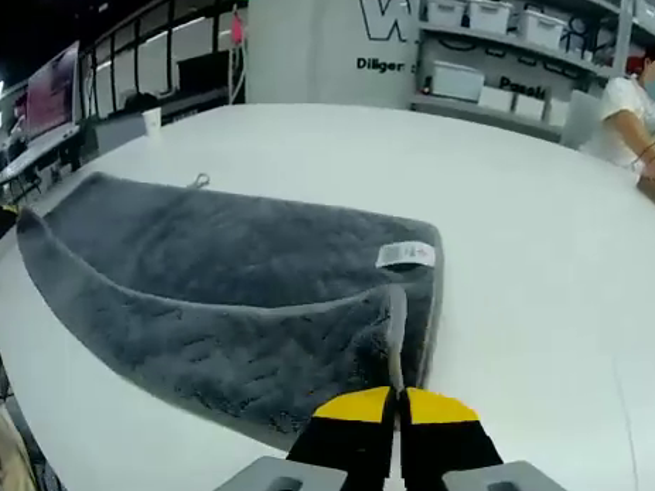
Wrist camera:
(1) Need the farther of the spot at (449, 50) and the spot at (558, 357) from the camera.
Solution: the spot at (449, 50)
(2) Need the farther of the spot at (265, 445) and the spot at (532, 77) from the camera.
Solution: the spot at (532, 77)
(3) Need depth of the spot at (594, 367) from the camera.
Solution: 144 mm
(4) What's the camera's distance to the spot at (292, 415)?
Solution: 149 mm
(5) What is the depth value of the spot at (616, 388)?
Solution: 123 mm
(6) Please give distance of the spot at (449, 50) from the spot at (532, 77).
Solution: 773 mm
